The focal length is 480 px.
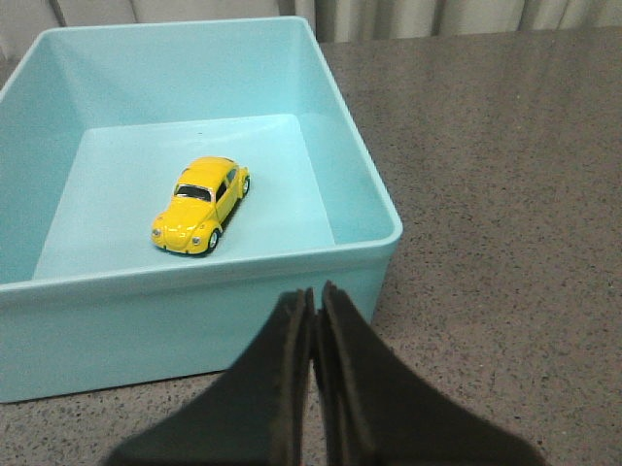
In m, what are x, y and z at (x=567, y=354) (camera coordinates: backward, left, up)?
(-0.301, -0.160, -0.090)

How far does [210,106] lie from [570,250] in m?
0.36

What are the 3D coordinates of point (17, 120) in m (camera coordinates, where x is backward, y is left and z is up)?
(-0.354, 0.217, 0.067)

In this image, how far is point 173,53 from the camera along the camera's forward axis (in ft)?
1.52

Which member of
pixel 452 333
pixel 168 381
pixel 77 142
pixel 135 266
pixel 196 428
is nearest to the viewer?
pixel 196 428

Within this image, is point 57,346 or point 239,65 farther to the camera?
point 239,65

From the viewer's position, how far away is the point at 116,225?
388mm

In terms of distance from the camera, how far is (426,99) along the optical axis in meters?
0.57

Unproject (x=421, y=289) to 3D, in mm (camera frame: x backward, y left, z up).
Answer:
(-341, -78, -56)

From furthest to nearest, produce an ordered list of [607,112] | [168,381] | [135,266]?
[607,112], [135,266], [168,381]

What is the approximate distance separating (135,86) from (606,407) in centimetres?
46.4

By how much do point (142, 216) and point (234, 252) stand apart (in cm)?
9.1

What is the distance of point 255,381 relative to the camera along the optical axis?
0.08 meters

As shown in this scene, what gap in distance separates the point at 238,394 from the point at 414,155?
42.7cm

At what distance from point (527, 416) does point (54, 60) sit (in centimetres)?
47.1

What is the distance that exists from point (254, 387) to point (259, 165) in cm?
38.9

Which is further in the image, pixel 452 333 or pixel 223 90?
pixel 223 90

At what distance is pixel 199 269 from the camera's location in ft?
0.71

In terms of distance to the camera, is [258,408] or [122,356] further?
[122,356]

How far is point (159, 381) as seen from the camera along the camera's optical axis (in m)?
0.29

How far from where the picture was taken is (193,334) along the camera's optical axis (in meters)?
0.26

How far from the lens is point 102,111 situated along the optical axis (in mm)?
487

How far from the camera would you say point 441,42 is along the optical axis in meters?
0.70
